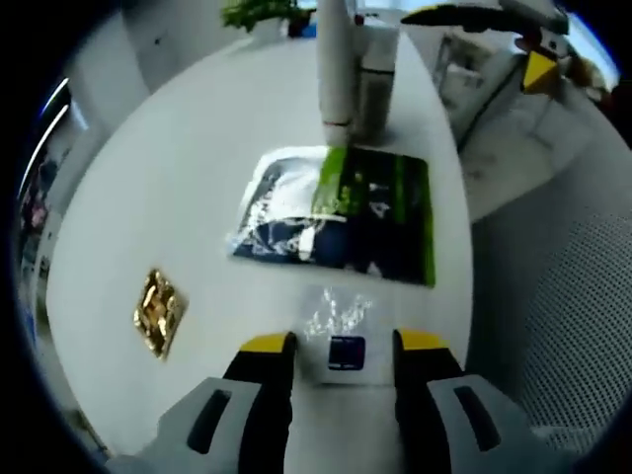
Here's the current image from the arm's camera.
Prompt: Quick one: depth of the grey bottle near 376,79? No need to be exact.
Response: 12cm.

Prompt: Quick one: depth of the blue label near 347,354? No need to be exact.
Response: 12cm.

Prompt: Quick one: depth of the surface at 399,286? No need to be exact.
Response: 13cm.

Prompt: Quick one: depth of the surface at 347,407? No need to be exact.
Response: 10cm.

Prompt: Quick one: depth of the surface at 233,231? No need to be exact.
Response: 15cm.

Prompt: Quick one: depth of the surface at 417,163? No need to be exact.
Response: 18cm.

